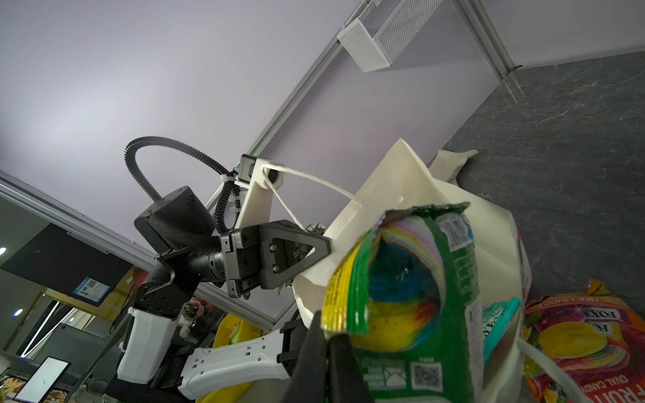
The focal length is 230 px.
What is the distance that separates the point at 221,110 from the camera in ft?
1.829

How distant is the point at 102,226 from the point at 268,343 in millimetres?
547

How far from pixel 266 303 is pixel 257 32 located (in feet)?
2.395

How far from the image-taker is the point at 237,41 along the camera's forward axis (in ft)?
1.700

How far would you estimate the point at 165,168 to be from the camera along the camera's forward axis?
578 mm

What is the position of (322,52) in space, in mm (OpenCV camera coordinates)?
(-9, -316, 539)

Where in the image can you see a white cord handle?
(314, 179)

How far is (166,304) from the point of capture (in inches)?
12.05

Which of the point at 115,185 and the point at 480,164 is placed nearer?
the point at 480,164

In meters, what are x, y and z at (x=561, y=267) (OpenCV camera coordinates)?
(0.311, 0.091, 0.299)

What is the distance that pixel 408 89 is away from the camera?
615 millimetres

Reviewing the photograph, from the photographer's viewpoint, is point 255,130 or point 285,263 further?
point 255,130

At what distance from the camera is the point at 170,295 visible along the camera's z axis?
0.979 feet

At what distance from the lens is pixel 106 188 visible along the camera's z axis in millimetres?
573

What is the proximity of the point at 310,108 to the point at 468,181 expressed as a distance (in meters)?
0.406

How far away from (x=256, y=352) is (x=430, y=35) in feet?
2.561

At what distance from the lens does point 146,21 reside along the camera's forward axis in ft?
1.576

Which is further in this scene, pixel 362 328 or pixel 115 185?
pixel 115 185
